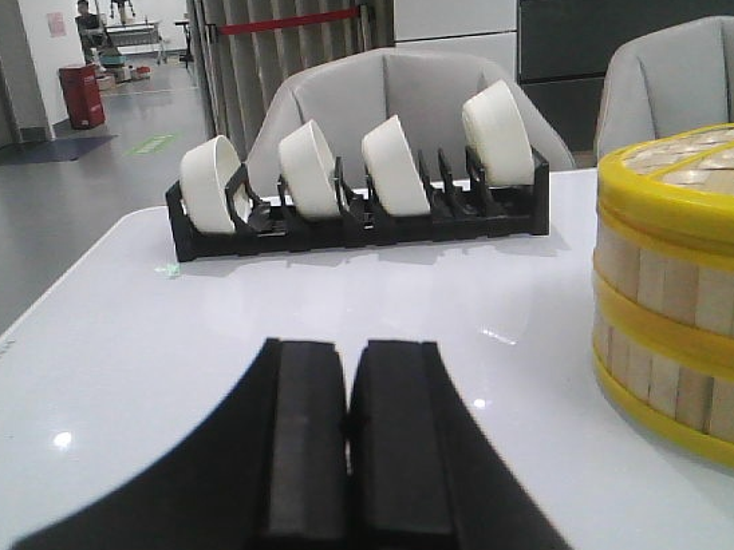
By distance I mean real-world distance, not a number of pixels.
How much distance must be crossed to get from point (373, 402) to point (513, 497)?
0.081 ft

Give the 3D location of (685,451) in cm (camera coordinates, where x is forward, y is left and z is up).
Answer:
(38.7, -18.0, -10.0)

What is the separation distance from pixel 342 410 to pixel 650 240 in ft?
1.009

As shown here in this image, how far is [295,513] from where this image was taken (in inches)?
3.10

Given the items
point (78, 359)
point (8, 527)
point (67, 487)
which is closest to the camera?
point (8, 527)

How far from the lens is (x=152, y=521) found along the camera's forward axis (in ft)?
0.226

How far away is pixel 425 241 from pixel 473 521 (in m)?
0.637

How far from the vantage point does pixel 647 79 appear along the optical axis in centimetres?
104.4

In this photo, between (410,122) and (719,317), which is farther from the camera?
(410,122)

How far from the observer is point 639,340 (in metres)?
0.390

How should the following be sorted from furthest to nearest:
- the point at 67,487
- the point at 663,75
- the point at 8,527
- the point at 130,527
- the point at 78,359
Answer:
the point at 663,75, the point at 78,359, the point at 67,487, the point at 8,527, the point at 130,527

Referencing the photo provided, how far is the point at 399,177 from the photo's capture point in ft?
2.218

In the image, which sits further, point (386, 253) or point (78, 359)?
point (386, 253)

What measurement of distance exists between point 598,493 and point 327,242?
40.9 centimetres

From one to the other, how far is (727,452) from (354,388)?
0.330 metres

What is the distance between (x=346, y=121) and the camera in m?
1.034

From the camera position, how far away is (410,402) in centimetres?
9.8

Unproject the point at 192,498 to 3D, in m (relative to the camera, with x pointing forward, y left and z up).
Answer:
(0.074, 0.019, -0.025)

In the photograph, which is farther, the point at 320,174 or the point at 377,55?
the point at 377,55

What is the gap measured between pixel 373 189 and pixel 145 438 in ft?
1.237

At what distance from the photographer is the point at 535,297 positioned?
0.574 m

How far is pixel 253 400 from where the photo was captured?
0.096 metres

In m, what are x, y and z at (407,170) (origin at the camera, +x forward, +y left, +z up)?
(0.674, -0.042, 0.108)
